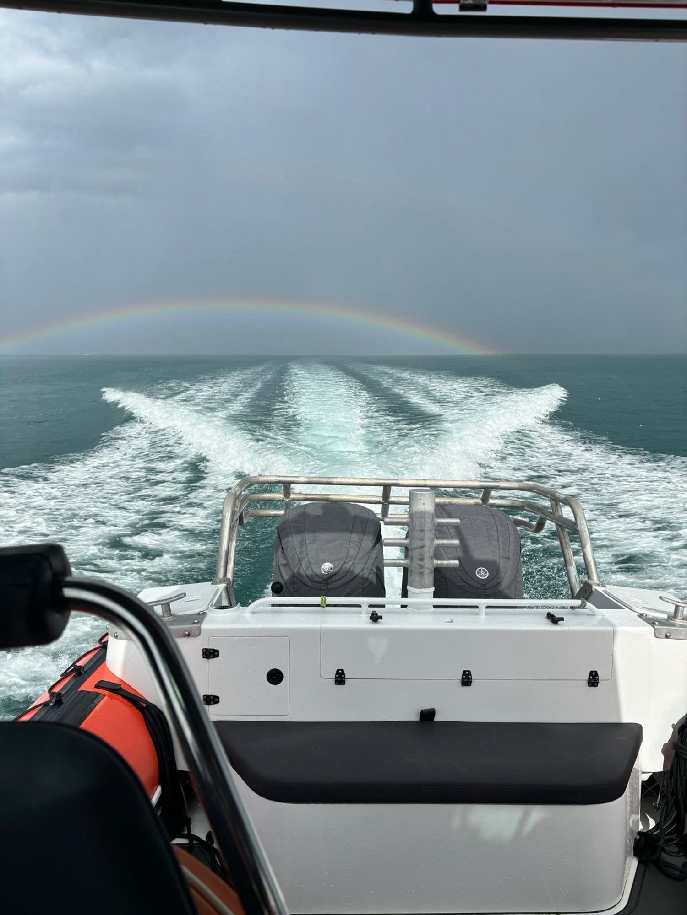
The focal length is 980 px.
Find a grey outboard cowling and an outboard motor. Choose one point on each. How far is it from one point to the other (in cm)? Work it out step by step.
Grey outboard cowling: pixel (329, 551), depth ≈ 425.5 cm
Outboard motor: pixel (477, 554), depth ≈ 424.1 cm
Offset across the image ≈ 64.4 cm
Depth offset = 425.5 - 424.1 = 1.4 cm
Straight-line distance = √(offset across the image² + depth offset²) = √(64.4² + 1.4²) = 64.4 cm
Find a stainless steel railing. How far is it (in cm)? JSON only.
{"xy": [384, 500], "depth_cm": 457.3}
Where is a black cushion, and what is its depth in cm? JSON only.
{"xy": [432, 761], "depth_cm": 340.9}
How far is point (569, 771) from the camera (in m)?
3.38
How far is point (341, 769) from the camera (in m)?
3.37
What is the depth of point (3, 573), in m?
1.92
